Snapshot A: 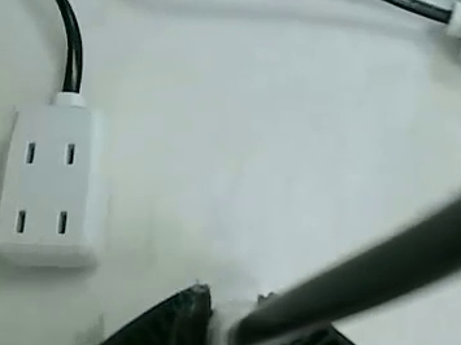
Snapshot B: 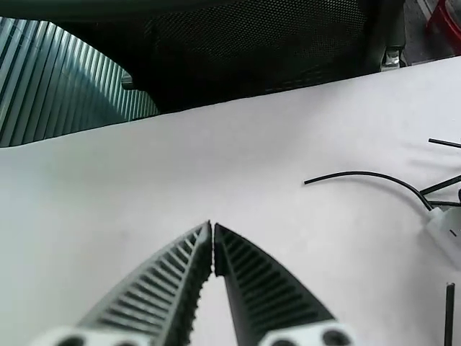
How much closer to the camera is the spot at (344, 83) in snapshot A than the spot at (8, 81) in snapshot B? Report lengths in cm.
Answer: 46.4
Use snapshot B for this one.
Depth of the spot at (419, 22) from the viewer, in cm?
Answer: 120.8
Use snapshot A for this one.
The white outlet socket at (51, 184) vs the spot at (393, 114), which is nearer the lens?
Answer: white outlet socket at (51, 184)
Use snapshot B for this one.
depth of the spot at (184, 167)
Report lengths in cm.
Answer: 38.0
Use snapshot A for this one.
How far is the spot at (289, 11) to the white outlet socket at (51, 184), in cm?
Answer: 10.5
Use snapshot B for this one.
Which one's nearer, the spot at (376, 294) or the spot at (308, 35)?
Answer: spot at (376, 294)
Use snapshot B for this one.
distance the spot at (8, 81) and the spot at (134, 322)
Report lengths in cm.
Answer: 76.8
